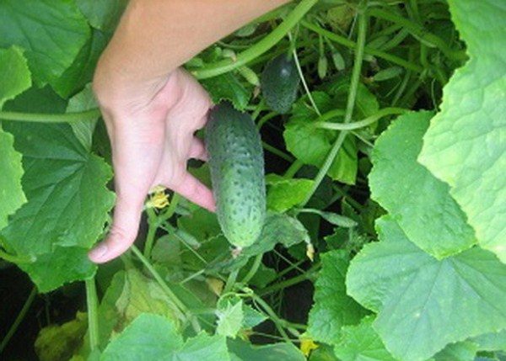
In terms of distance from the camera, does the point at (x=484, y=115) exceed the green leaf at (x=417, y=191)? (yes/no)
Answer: No
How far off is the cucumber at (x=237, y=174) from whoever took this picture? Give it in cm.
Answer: Somewhere near 98.2 cm.
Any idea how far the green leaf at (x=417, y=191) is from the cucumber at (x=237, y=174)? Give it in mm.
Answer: I'd say 139 mm.
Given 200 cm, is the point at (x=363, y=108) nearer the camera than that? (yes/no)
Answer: Yes
